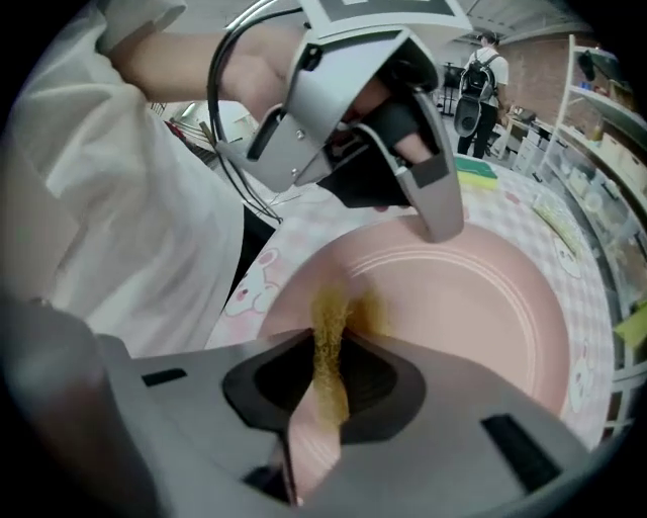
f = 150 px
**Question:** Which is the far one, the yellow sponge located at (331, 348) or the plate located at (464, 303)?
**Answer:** the plate

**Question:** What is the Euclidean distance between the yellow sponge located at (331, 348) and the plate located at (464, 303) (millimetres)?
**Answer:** 122 mm

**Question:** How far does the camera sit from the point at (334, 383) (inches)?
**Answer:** 3.0 in

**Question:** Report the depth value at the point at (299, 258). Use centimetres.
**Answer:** 17.2 cm

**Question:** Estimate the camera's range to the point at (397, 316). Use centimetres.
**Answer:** 11.7 cm

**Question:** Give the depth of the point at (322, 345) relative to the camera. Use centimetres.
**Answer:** 7.5 cm

